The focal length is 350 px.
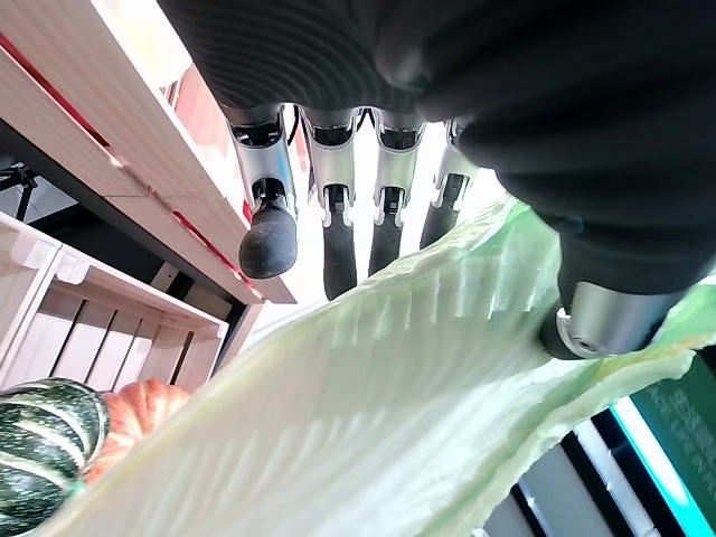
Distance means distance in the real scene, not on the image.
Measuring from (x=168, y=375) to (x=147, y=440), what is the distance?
2.578 feet

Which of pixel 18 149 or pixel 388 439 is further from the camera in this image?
pixel 18 149

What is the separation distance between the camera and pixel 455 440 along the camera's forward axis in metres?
0.121

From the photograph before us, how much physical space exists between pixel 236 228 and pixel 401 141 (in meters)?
0.417

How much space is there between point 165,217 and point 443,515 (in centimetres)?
47.8

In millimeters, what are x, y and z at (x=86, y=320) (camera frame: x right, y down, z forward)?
(-512, 57, 646)

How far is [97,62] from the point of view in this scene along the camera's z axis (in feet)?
0.789

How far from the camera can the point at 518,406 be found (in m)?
0.128

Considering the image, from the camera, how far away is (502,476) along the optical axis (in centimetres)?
13.3

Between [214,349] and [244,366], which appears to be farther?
[214,349]

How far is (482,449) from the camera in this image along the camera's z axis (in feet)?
0.415

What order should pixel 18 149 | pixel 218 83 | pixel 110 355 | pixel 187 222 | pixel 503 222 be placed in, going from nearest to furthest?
1. pixel 218 83
2. pixel 503 222
3. pixel 18 149
4. pixel 187 222
5. pixel 110 355

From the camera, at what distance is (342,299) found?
11.3 cm

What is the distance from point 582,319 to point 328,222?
9.7 centimetres

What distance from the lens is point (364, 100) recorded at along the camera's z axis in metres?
0.084

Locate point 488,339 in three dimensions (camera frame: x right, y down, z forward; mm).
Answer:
(42, 17, 120)

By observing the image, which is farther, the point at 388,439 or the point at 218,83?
the point at 388,439

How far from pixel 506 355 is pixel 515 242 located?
4.0 cm

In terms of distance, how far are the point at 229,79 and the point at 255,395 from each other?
0.081m

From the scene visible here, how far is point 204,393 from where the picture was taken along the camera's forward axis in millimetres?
104

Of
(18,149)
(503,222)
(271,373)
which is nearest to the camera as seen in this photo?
(271,373)

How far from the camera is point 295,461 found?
0.105m

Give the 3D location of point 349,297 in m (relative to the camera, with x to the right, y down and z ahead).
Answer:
(-0.005, 0.002, 0.113)
